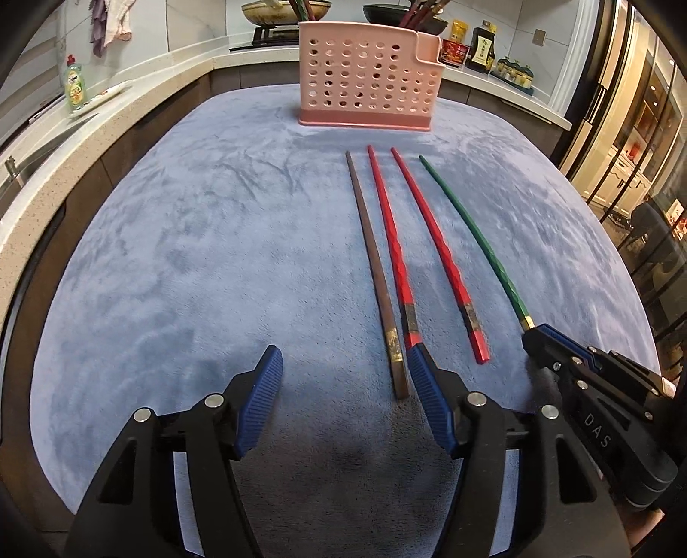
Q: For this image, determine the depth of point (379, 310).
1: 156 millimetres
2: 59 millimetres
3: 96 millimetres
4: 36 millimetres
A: 1
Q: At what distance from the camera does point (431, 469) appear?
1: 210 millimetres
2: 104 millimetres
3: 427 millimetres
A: 2
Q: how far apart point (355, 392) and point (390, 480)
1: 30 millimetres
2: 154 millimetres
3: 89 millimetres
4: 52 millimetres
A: 4
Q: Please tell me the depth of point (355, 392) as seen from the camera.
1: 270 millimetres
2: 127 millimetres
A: 2
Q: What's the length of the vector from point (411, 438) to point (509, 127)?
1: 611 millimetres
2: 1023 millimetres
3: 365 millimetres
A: 1
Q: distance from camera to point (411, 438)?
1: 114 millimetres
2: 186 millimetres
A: 1
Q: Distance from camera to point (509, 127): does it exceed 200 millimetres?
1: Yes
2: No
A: 1
